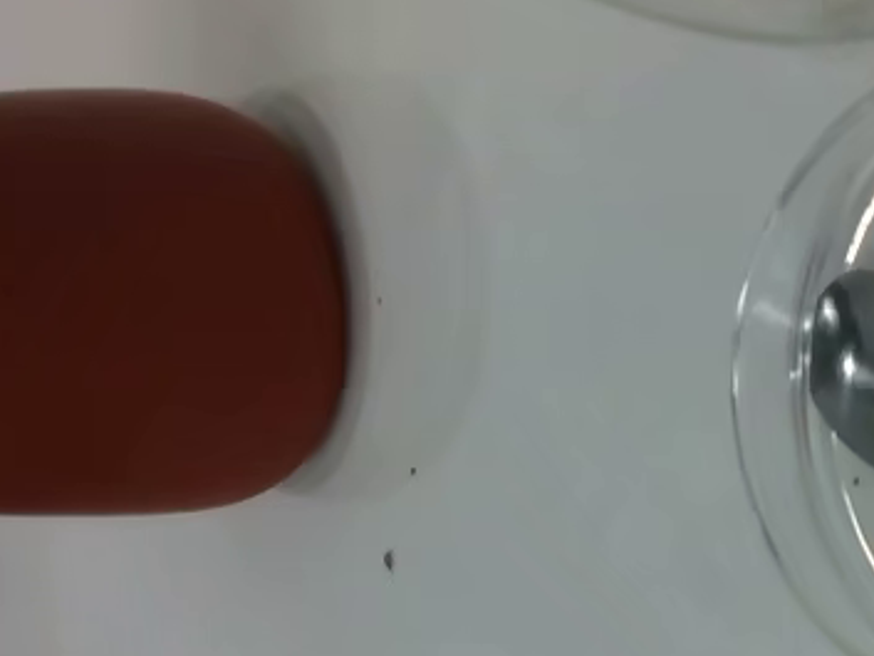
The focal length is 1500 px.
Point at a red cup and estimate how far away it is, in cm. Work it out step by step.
Position in the image: (105, 290)
Endpoints: (106, 92), (106, 511)
Apparent size = 511 − 92 = 419 px
Physical size ≈ 8.7 cm
Depth = focal length × physical size ÷ apparent size = 1500 × 8.7 ÷ 419 = 31.1 cm
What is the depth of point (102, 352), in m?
0.29
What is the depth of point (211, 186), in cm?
31.1
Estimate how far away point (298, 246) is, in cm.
32.1
